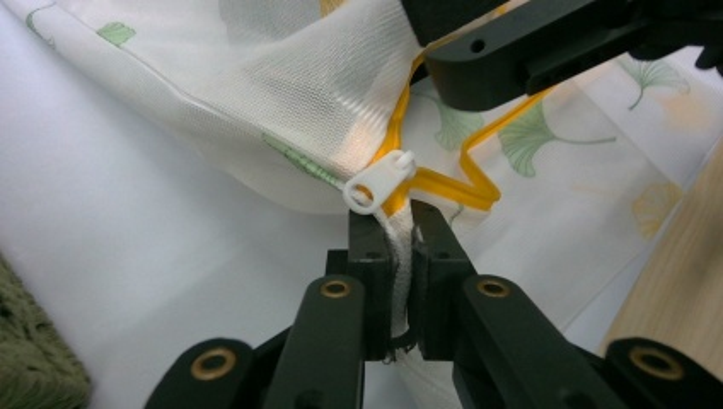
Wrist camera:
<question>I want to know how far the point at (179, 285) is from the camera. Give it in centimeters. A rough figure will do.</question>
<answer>The point at (179, 285) sits about 13 cm away.</answer>
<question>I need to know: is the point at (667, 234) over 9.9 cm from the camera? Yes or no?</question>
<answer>Yes</answer>
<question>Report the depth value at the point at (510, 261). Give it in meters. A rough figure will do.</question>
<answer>Approximately 0.16 m.</answer>
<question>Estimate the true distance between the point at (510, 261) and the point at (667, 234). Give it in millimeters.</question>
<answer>Roughly 111 mm in a straight line.</answer>
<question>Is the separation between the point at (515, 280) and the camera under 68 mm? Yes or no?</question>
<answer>No</answer>
